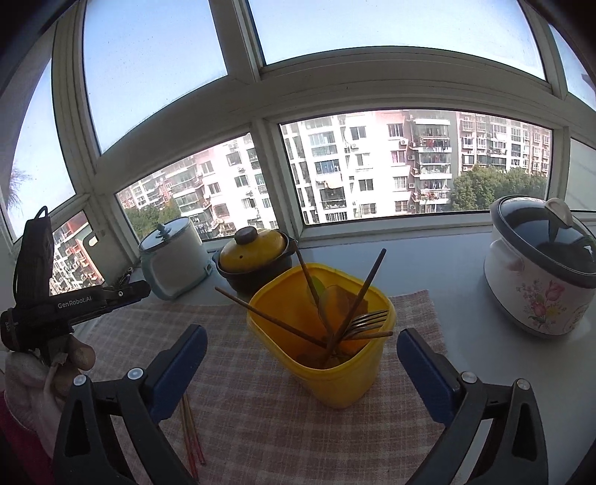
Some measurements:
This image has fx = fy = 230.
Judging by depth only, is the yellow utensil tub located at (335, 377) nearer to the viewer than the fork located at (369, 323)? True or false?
True
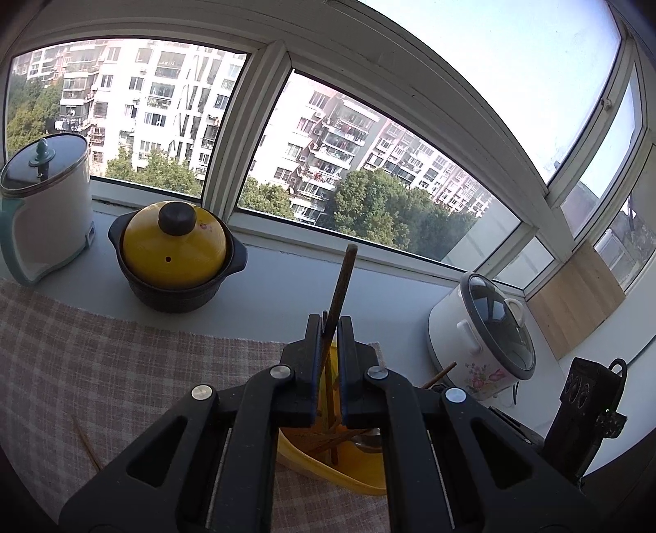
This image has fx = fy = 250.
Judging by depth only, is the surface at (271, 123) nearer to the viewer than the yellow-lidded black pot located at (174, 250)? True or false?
False
